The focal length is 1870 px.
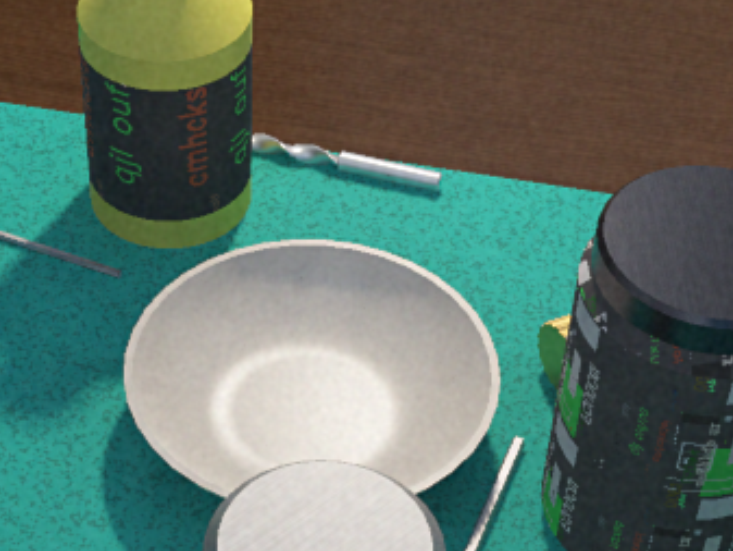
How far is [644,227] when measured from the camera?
58.5 cm

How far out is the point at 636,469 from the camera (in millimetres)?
604

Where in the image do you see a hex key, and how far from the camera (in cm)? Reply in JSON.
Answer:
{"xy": [35, 247], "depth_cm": 75.5}

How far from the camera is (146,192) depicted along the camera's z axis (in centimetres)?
74.2

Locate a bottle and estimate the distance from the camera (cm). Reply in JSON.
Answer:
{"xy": [166, 83], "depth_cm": 70.4}

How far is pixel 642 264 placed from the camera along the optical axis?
573 millimetres

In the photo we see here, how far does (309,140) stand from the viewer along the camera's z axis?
1.857 metres

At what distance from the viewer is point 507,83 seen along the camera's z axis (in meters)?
1.937
